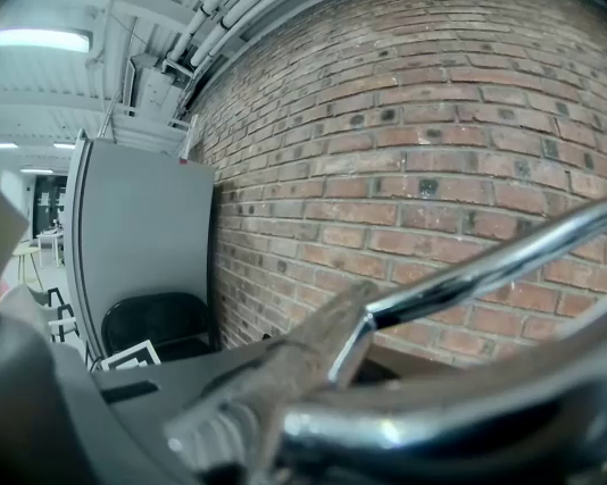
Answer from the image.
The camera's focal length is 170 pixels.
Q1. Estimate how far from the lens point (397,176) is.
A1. 0.321 metres

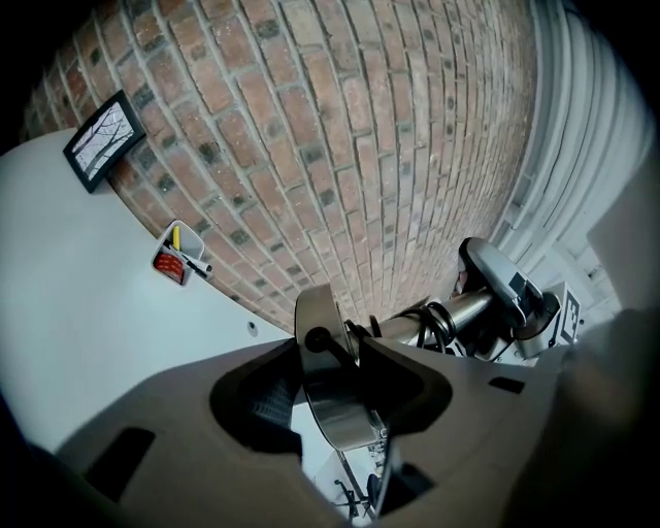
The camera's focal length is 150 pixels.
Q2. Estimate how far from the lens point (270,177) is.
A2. 0.278 metres

